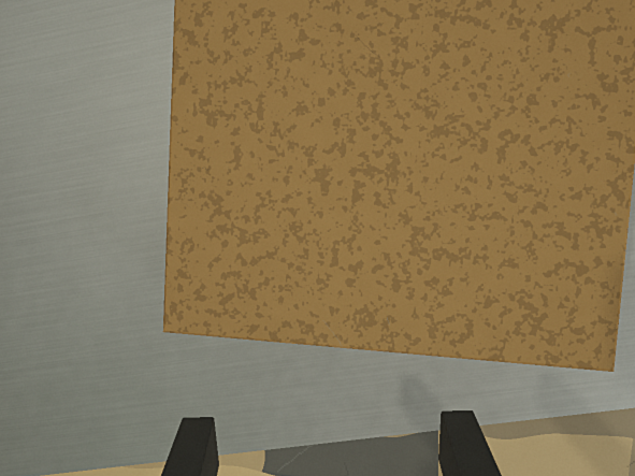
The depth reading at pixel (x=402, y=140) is 19cm.
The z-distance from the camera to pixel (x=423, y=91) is 19cm.
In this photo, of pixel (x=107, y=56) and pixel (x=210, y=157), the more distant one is pixel (x=107, y=56).
